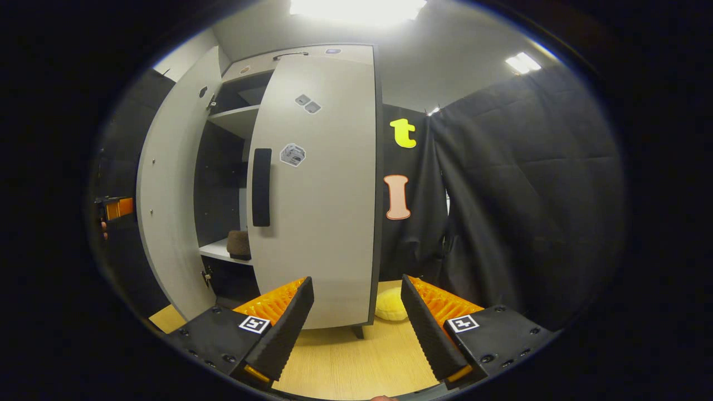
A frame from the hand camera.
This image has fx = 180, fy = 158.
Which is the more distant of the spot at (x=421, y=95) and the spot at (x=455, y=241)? spot at (x=421, y=95)
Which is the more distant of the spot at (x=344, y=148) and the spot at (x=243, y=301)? spot at (x=243, y=301)
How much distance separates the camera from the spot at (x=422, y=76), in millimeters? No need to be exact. 1086
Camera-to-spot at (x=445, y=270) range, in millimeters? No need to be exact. 1032
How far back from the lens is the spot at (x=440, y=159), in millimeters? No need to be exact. 1141
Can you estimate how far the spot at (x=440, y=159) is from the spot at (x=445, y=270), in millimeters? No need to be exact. 888
